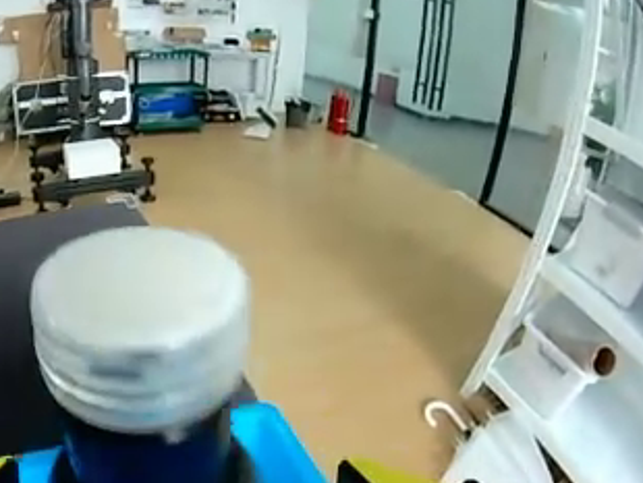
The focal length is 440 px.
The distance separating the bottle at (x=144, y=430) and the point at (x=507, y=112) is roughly 354cm.
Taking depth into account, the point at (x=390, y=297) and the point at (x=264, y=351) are 69cm apart.
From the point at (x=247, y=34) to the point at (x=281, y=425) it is 469cm.
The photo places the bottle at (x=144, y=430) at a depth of 6cm.
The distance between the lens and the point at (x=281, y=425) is 20cm.
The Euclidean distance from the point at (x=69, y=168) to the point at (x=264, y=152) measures 164cm.
